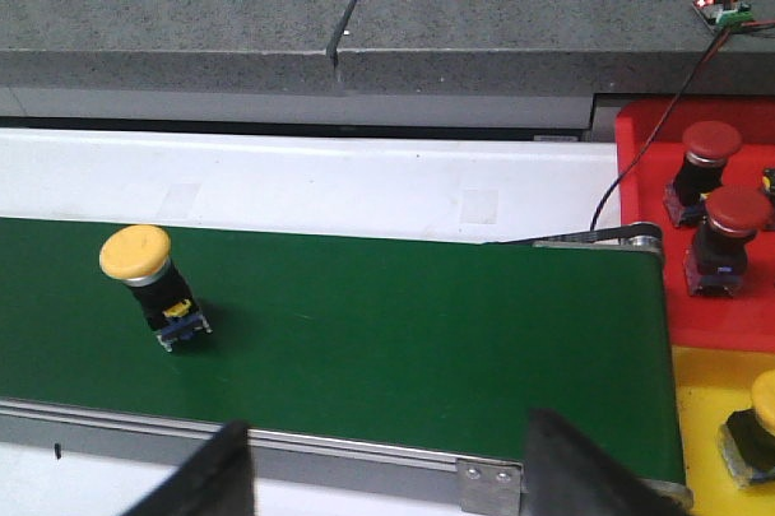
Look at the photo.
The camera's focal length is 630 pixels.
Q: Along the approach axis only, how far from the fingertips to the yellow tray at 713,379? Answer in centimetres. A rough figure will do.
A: 26 centimetres.
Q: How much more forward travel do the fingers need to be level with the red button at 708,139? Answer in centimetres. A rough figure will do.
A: The red button at 708,139 is 35 centimetres ahead.
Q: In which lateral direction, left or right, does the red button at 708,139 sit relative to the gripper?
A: Easy: right.
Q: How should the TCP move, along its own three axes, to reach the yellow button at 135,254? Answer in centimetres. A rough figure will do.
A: It's 13 centimetres left, 3 centimetres down and 22 centimetres forward in the gripper's frame.
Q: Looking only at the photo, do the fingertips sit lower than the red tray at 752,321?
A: Yes.
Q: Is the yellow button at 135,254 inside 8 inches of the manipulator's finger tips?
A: No
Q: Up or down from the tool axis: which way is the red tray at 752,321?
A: To aim directly at the red tray at 752,321, the end effector must shift, in its own frame, down.
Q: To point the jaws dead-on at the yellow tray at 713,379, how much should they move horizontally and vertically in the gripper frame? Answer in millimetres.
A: The alignment correction needed for the yellow tray at 713,379 in the tool frame is 203 millimetres right and 121 millimetres down.
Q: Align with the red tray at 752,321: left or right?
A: Easy: right.
